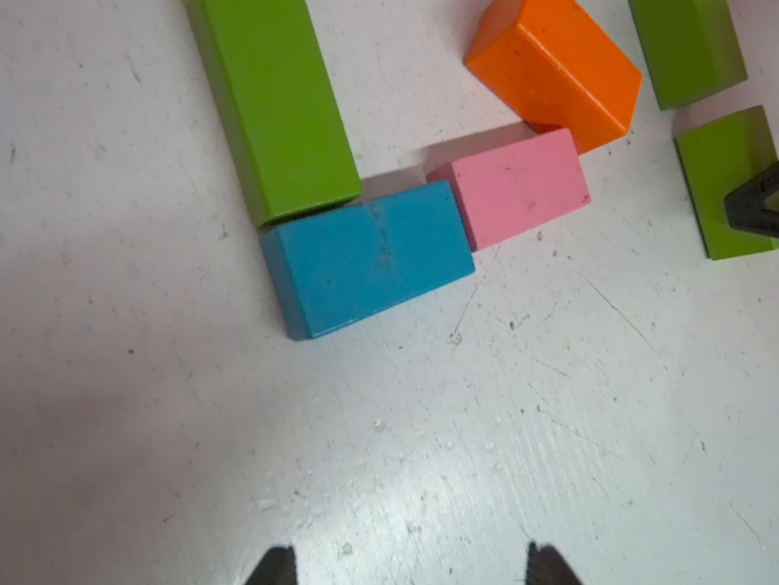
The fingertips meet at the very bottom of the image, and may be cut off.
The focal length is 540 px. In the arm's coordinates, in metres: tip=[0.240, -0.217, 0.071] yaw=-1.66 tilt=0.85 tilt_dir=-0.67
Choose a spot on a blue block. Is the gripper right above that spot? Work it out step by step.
Blue block: pixel (353, 260)
Spot straight below the gripper: (288, 516)
Offset right in the image: about 0.009 m
Offset up in the image: about 0.063 m
Image right, in the arm's axes = (cos(yaw), sin(yaw)) = (cos(-1.66), sin(-1.66)) = (-0.089, -0.996)
Image up, in the arm's axes = (-sin(yaw), cos(yaw)) = (0.996, -0.089)
Move = offset right * image right + offset up * image up = 0.009 * (-0.089, -0.996) + 0.063 * (0.996, -0.089) = (0.062, -0.015) m
Target = tip + move = (0.240, -0.217) + (0.062, -0.015) = (0.302, -0.232) m
Distance to move = sqrt(0.062^2 + (-0.015)^2) = 0.064 m
Lined up (within 0.02 m)? 0.064 >= 0.02, so no
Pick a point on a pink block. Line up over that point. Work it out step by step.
Pink block: pixel (520, 185)
Spot straight below the gripper: (288, 516)
Offset right in the image: about 0.072 m
Offset up in the image: about 0.095 m
Image right, in the arm's axes = (cos(yaw), sin(yaw)) = (cos(-1.66), sin(-1.66)) = (-0.089, -0.996)
Image up, in the arm's axes = (-sin(yaw), cos(yaw)) = (0.996, -0.089)
Move = offset right * image right + offset up * image up = 0.072 * (-0.089, -0.996) + 0.095 * (0.996, -0.089) = (0.088, -0.080) m
Target = tip + move = (0.240, -0.217) + (0.088, -0.080) = (0.328, -0.297) m
Distance to move = sqrt(0.088^2 + (-0.080)^2) = 0.119 m
Already lined up (within 0.02 m)? 0.119 >= 0.02, so no
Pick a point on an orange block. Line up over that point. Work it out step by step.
Orange block: pixel (547, 60)
Spot straight below the gripper: (288, 516)
Offset right in the image: about 0.074 m
Offset up in the image: about 0.132 m
Image right, in the arm's axes = (cos(yaw), sin(yaw)) = (cos(-1.66), sin(-1.66)) = (-0.089, -0.996)
Image up, in the arm's axes = (-sin(yaw), cos(yaw)) = (0.996, -0.089)
Move = offset right * image right + offset up * image up = 0.074 * (-0.089, -0.996) + 0.132 * (0.996, -0.089) = (0.125, -0.085) m
Target = tip + move = (0.240, -0.217) + (0.125, -0.085) = (0.365, -0.302) m
Distance to move = sqrt(0.125^2 + (-0.085)^2) = 0.151 m
Already lined up (within 0.02 m)? 0.151 >= 0.02, so no
